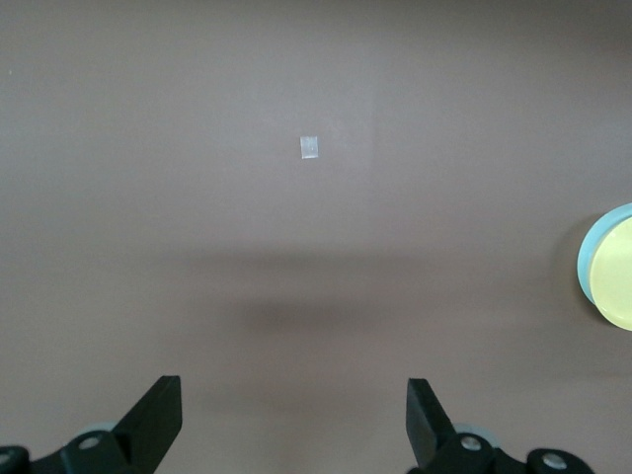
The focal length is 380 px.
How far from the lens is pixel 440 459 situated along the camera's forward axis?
3.88 inches

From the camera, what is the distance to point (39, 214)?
21.86 inches

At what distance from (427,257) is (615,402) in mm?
411

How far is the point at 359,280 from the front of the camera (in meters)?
0.585

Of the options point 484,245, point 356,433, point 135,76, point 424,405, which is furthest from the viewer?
point 356,433

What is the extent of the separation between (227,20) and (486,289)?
547mm

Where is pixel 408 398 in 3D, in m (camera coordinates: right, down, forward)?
(0.034, 0.060, 0.146)

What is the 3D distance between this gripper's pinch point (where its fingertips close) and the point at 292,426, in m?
0.514

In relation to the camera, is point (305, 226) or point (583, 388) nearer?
point (305, 226)

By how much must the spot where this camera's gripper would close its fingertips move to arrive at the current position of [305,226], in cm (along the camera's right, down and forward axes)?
(-1.0, -8.4, 40.6)

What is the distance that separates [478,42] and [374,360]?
0.496 m

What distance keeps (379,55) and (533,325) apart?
0.477 meters

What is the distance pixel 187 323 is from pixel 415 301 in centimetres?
35.4

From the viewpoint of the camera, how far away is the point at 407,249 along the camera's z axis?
22.85 inches

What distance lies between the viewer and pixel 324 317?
59.3 centimetres

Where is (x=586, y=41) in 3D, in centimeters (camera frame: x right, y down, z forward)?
(38.1, -28.5, 54.2)

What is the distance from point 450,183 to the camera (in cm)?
56.7

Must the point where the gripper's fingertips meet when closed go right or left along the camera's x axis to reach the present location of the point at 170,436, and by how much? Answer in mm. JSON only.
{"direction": "left", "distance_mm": 45}

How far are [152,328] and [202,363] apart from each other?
9.5 centimetres

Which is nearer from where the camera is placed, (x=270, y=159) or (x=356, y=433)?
(x=270, y=159)

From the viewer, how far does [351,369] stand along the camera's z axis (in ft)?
1.992

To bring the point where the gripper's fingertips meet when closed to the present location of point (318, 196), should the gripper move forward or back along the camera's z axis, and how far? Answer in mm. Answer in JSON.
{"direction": "forward", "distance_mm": 399}

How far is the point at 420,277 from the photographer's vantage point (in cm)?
58.8

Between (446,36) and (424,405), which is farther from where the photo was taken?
(446,36)

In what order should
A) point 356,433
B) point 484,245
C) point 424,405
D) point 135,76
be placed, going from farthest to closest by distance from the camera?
1. point 356,433
2. point 484,245
3. point 135,76
4. point 424,405

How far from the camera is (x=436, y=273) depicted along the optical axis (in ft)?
1.928

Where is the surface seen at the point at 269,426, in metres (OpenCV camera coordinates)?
(-0.081, 0.300, 0.618)
